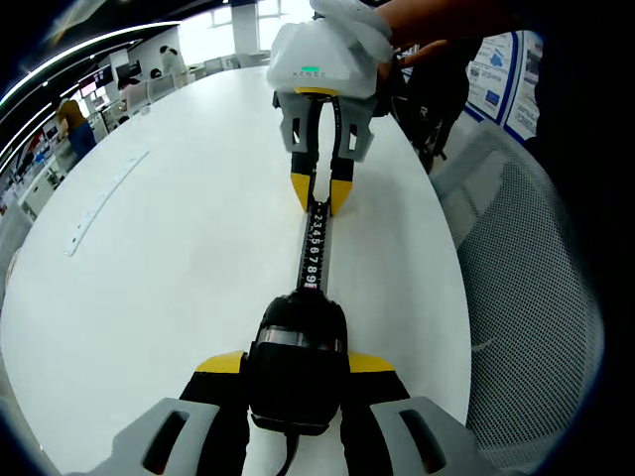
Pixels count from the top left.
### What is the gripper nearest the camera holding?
The black body of a tape measure

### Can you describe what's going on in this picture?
Two grippers with yellow-tipped fingers stretch out a black tape measure over a white table in an office-like room.

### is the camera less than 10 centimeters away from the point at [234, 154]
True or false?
False

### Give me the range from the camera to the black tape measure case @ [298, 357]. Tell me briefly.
7.7 centimeters.

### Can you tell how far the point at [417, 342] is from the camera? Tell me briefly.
Looks like 15.9 centimeters.

